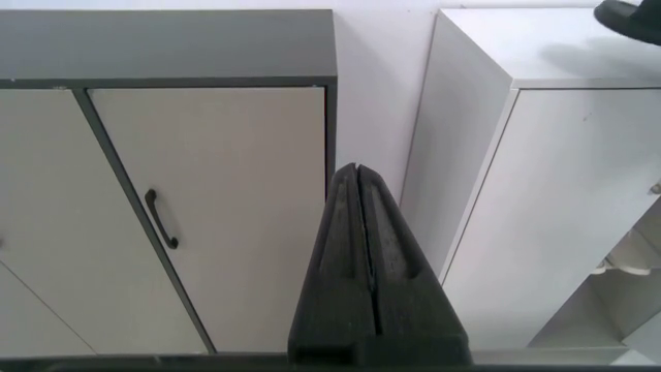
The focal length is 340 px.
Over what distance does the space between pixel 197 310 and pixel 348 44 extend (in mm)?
508

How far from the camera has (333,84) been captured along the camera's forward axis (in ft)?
1.063

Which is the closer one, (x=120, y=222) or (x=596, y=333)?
(x=120, y=222)

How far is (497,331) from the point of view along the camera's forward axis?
0.681 m

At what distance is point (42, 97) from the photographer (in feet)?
1.054

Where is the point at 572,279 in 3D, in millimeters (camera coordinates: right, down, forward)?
(411, 149, 564)

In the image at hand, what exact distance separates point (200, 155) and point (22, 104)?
0.170 m

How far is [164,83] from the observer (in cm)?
31.9

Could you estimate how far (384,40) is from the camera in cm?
54.8

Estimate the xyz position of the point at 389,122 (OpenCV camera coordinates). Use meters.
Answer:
(0.116, -0.132, 0.648)

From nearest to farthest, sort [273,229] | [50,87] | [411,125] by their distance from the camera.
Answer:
[50,87]
[273,229]
[411,125]

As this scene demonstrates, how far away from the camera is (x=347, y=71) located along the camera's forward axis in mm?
581

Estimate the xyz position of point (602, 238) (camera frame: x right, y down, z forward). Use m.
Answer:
(0.403, 0.069, 0.492)

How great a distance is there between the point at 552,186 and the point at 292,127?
32.8 cm

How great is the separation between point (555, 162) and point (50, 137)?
558mm

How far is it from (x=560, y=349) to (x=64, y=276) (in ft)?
3.111

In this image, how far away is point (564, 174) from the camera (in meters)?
0.404

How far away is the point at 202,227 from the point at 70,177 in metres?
0.157

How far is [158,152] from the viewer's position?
36.6 cm

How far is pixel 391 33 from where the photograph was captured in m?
0.541

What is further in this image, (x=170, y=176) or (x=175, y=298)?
(x=175, y=298)

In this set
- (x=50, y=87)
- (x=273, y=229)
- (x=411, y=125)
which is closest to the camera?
(x=50, y=87)

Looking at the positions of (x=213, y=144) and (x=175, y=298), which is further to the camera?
(x=175, y=298)
